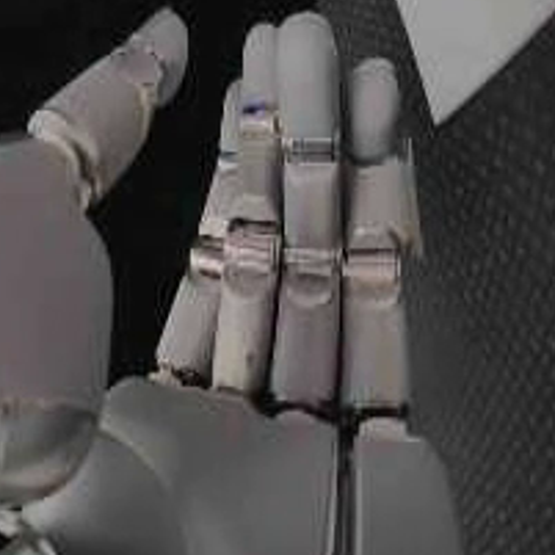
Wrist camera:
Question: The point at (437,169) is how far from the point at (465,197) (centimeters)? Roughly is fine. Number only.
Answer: 3

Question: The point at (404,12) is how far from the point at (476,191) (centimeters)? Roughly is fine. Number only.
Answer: 10

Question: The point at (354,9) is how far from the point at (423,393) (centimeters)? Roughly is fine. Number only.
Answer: 25

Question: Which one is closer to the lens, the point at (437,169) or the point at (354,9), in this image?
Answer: point at (437,169)

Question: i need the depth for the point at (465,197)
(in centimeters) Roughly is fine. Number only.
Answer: 22

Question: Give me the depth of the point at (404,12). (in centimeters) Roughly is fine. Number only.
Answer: 22

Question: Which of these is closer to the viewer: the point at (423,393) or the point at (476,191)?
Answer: point at (476,191)

